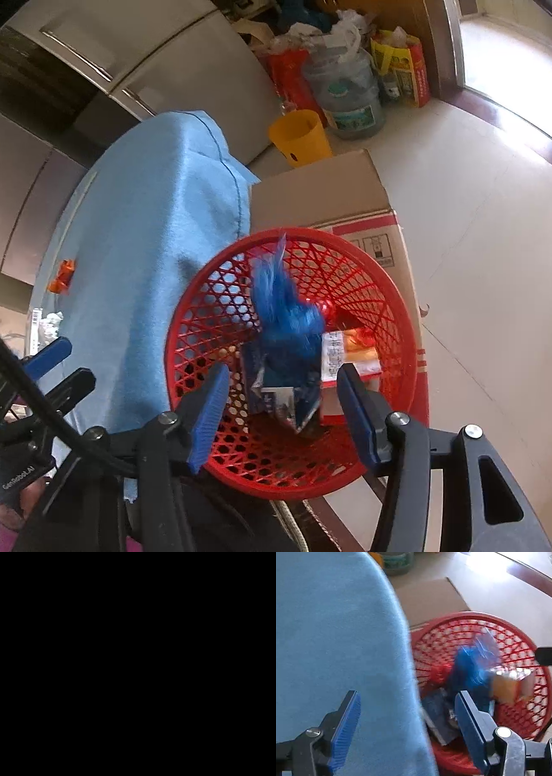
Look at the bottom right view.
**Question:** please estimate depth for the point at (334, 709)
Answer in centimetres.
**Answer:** 19.0

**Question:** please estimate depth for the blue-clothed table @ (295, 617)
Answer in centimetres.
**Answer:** 23.8

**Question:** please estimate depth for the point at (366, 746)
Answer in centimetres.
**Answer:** 17.7

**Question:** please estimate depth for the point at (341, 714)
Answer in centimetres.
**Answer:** 8.9

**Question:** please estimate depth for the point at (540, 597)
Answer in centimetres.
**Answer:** 109.1

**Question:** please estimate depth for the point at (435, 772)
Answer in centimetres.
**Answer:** 19.4

